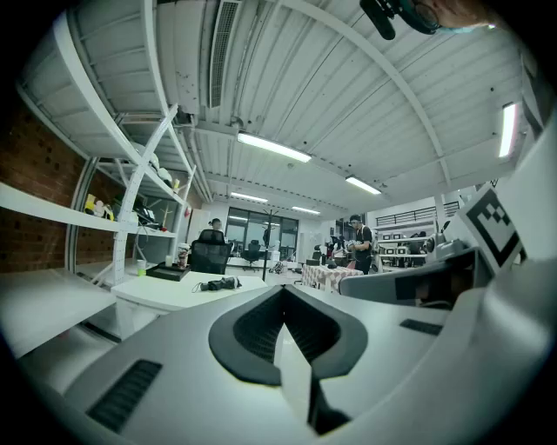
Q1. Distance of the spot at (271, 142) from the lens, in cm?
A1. 176.0cm

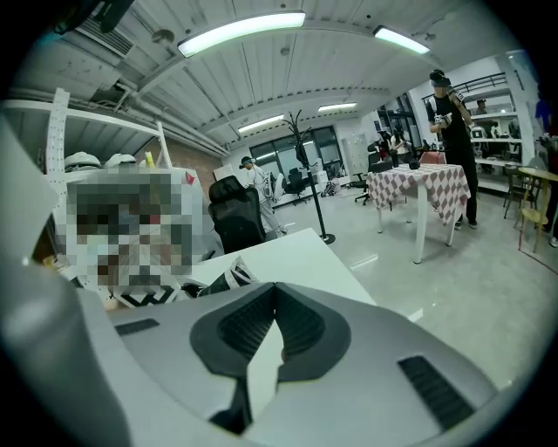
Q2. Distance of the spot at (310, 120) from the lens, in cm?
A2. 400.3cm

